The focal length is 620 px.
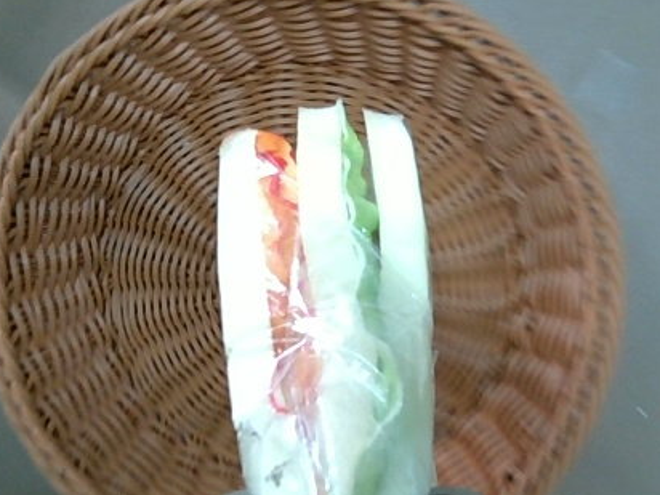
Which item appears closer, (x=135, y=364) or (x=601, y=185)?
(x=601, y=185)

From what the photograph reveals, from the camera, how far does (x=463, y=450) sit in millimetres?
312

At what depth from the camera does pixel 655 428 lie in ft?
1.07

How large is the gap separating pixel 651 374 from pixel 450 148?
16.4 centimetres

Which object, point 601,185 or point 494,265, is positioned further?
point 494,265

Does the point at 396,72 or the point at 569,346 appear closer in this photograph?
the point at 569,346

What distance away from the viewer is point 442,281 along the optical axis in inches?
12.38

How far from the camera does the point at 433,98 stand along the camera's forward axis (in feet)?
1.01

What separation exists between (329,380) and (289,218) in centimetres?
3.8

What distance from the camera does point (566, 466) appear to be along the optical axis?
27.6 cm

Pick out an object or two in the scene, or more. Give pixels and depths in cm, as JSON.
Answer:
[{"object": "basket", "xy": [515, 241], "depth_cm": 31.0}, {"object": "sandwich", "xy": [325, 350], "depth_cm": 12.2}]

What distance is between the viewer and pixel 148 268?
0.33m

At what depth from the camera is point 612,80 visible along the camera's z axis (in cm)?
30.8

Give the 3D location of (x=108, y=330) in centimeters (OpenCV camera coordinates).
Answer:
(-11.6, 4.4, 34.2)

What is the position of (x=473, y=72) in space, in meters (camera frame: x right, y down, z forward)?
(0.065, -0.079, 0.274)

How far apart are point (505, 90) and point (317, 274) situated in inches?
6.82

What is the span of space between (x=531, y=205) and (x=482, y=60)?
7.8 centimetres

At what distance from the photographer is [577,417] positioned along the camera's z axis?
0.27 meters
